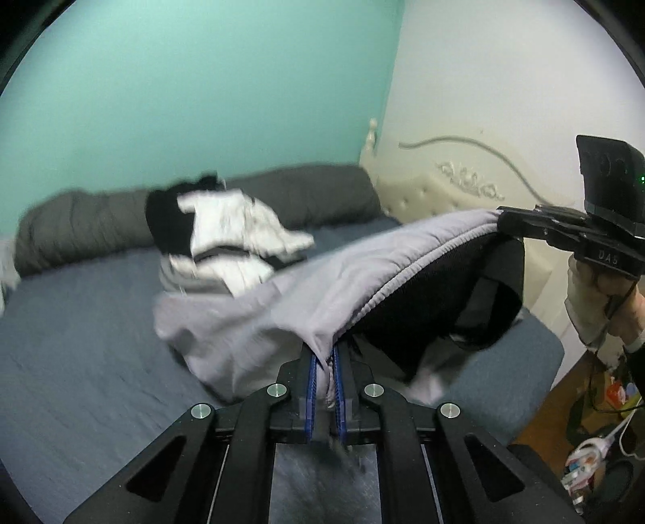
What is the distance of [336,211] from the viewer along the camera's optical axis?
3.780 ft

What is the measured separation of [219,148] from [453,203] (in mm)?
1141

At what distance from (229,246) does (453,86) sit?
1.221m

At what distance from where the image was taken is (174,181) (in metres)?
0.970

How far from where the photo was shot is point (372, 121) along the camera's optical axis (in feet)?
4.307

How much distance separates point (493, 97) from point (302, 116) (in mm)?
962

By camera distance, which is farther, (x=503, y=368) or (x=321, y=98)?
(x=321, y=98)

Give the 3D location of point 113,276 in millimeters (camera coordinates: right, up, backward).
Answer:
(-698, -10, -604)

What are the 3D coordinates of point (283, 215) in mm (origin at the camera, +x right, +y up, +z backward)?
(-171, 250, -1046)

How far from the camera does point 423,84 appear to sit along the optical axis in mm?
940

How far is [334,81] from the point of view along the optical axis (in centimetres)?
107.2

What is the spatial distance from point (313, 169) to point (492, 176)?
2.774 ft

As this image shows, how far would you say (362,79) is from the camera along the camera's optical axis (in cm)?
112.4

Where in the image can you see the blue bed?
[80, 343]

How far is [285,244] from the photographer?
957mm

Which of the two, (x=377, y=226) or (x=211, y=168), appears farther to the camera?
(x=377, y=226)

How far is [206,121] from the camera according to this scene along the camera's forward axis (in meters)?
0.896
